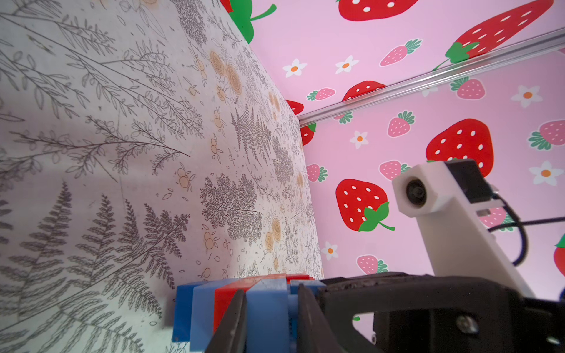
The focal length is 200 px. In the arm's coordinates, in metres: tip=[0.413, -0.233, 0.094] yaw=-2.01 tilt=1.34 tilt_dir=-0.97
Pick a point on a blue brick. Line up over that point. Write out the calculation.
Blue brick: pixel (265, 321)
Spot straight below the gripper: (228, 296)
Error right in the picture ≈ -0.015 m, ignoring height (the point only appears right of the landing spot because of the viewpoint)
Error up in the picture ≈ -0.009 m
Picture right, in the arm's axes = (cos(yaw), sin(yaw)) = (cos(-2.01), sin(-2.01)) = (-0.425, -0.905)
Picture up, in the arm's axes = (-sin(yaw), cos(yaw)) = (0.905, -0.425)
Move = error right · picture right + error up · picture up = -0.015 · (-0.425, -0.905) + (-0.009) · (0.905, -0.425) = (-0.002, 0.017) m
Target = tip + move = (0.413, -0.233) + (-0.002, 0.017) = (0.411, -0.216) m
Distance to move = √((-0.002)² + 0.017²) = 0.017 m
Lined up before the move (within 0.02 m)? 0.017 < 0.02, so yes
